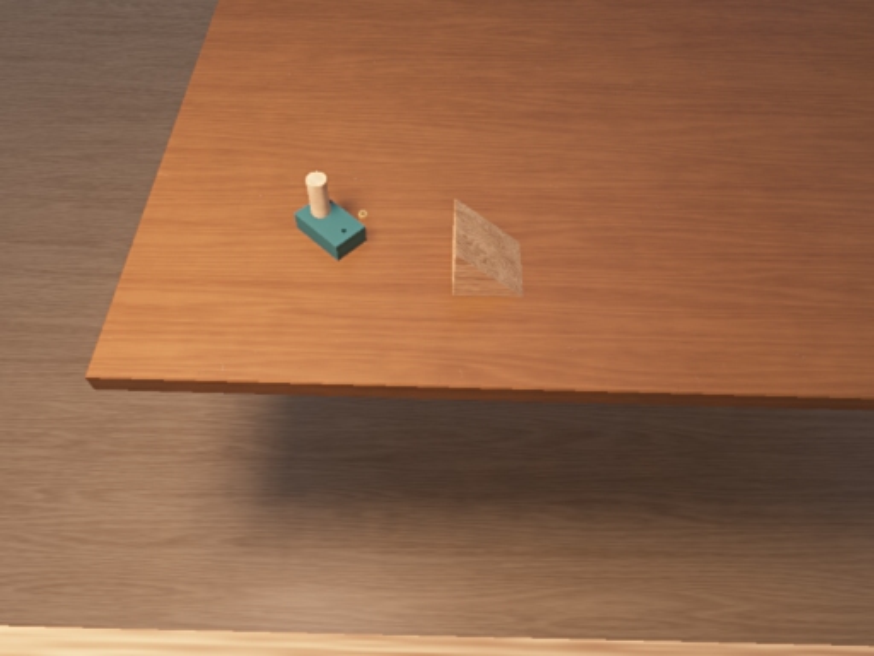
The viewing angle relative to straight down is 35 degrees.
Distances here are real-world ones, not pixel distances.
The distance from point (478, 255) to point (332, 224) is 18.3 cm.
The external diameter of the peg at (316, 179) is 2.3 cm.
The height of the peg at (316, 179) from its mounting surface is 5.1 cm.
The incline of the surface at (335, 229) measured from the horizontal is 1 degree.
